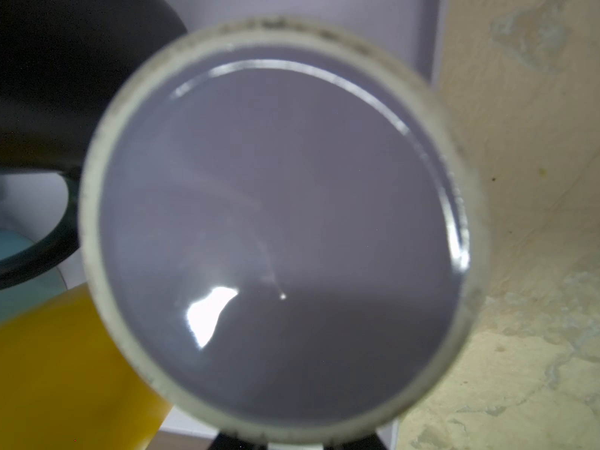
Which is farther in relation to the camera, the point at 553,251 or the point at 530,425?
the point at 530,425

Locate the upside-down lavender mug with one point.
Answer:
(276,233)

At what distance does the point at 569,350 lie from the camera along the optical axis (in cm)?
13.2

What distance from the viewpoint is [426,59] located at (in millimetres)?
104

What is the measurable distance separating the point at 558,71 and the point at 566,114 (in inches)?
0.69

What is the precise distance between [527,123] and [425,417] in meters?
0.156

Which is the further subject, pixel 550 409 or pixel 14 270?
pixel 550 409

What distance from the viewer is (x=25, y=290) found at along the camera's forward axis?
0.467ft

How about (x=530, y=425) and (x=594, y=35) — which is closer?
(x=594, y=35)

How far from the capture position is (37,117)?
0.213 feet

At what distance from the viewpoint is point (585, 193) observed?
0.116 metres

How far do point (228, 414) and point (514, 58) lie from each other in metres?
0.163

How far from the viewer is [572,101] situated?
0.357ft

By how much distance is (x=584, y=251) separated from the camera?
0.397 ft

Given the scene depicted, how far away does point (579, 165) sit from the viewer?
11.4 cm

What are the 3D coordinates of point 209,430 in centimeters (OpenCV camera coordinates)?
(-6.0, 12.6, 16.7)

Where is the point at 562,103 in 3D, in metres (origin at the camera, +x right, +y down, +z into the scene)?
(0.113, -0.049, 0.109)

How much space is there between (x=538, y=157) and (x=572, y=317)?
3.08 inches
